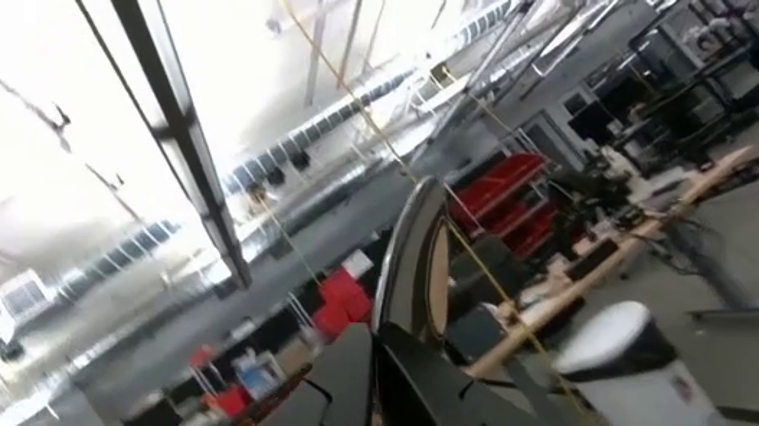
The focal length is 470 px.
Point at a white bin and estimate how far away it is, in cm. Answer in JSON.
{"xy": [620, 361], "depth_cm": 172.2}
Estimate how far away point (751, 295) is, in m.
2.50
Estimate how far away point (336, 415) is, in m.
0.06
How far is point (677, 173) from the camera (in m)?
2.32
